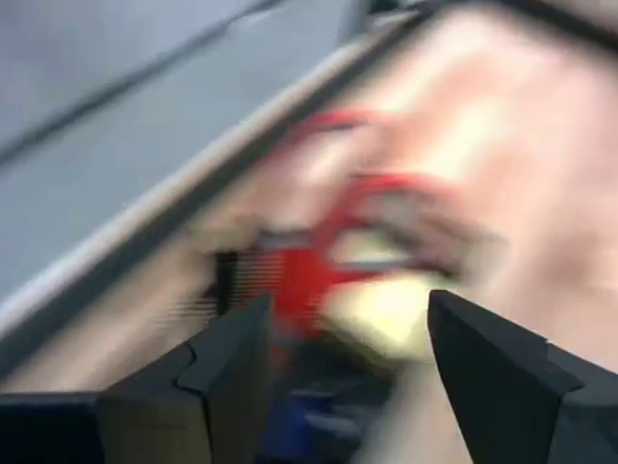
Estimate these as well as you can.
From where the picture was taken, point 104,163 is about 1410 millimetres away.
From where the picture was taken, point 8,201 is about 1295 millimetres away.
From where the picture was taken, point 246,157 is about 331 millimetres away.
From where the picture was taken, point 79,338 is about 254 millimetres away.
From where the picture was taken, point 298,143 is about 363 millimetres away.
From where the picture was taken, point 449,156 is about 370 millimetres away.
